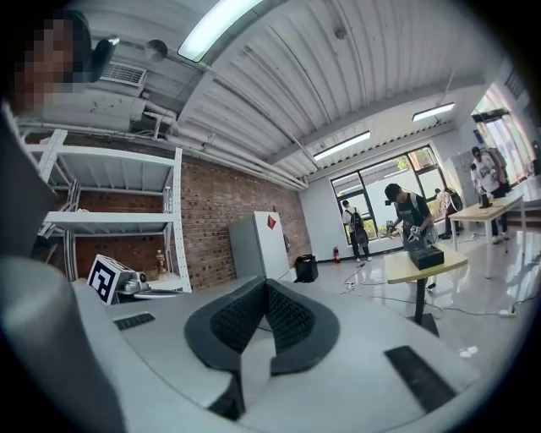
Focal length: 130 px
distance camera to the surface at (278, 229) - 1.74 m
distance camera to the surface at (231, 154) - 2.04 m
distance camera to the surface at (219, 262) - 1.57 m
